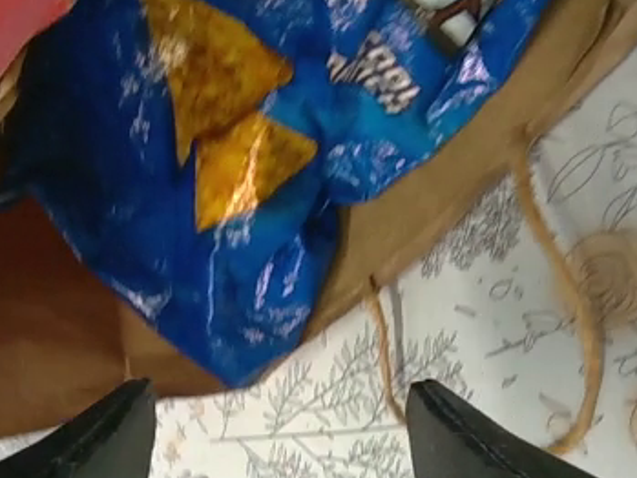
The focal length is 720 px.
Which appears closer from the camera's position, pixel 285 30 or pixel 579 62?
pixel 579 62

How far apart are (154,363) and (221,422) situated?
0.221ft

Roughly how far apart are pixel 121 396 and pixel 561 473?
0.255 ft

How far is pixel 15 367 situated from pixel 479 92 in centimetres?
20.7

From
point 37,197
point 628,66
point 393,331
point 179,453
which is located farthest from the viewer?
point 179,453

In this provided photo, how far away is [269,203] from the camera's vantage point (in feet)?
0.78

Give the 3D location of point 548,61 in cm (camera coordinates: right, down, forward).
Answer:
(6.3, -4.8, 20.4)

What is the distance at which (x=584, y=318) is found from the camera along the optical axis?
19.8 centimetres

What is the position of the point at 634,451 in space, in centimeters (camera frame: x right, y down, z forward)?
(8.3, 5.6, 18.7)

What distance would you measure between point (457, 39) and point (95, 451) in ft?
0.50

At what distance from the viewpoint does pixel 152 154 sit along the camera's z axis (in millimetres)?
282

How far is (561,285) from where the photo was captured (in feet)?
0.67

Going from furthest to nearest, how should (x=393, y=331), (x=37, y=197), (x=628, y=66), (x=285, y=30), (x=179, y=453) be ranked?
(x=179, y=453), (x=37, y=197), (x=393, y=331), (x=285, y=30), (x=628, y=66)

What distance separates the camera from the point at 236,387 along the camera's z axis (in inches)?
10.79

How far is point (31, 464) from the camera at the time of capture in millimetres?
94

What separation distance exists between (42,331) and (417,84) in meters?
0.19

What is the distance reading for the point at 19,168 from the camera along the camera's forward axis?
28.9 cm

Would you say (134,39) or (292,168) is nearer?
(292,168)

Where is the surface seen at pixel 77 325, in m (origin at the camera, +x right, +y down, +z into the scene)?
(-0.106, 0.038, 0.307)

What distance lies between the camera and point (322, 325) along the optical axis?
0.26 meters

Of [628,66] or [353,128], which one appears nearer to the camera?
[628,66]

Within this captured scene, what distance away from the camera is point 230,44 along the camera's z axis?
9.40 inches

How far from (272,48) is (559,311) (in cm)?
11.7
